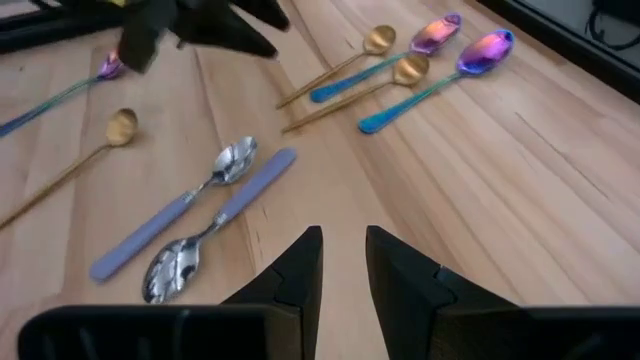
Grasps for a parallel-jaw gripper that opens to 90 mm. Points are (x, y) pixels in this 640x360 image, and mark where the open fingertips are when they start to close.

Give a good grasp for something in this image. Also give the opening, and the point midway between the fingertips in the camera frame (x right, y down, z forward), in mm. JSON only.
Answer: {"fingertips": [[355, 40], [403, 45]], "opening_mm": 60, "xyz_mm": [77, -173, 402]}

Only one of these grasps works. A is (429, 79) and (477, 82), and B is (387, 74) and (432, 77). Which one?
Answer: B

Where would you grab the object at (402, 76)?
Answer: [[383, 72], [436, 77]]

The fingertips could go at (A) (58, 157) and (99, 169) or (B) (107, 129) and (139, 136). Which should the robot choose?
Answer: B

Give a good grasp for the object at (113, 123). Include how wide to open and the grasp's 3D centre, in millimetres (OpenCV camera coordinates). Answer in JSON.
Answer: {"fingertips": [[103, 127], [149, 132]], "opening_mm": 56, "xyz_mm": [-201, -55, 337]}

